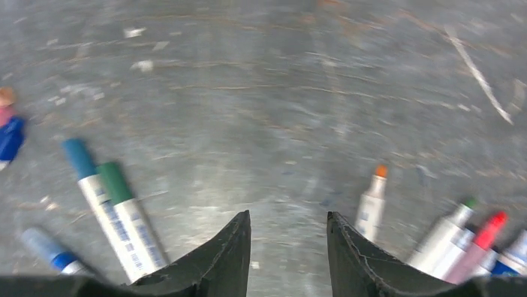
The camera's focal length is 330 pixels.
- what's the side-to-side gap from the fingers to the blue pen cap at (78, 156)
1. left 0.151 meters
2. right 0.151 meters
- 1.
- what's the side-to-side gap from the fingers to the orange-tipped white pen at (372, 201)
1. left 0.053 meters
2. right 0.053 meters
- 2.
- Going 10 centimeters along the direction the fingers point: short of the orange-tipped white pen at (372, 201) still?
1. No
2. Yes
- 1.
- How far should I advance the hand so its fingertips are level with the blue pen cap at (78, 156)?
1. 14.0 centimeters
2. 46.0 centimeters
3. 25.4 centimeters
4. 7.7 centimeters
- 4.
